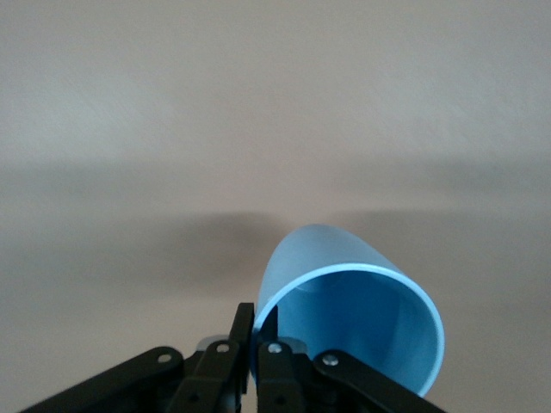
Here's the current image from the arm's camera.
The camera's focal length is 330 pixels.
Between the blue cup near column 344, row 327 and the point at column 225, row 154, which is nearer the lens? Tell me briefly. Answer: Going with the blue cup near column 344, row 327.
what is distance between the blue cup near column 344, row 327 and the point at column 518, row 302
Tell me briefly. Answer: ~23.4cm
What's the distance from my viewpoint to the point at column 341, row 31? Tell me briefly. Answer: I'd say 27.5cm.
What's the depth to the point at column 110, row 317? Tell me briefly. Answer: Estimated at 32.5cm.
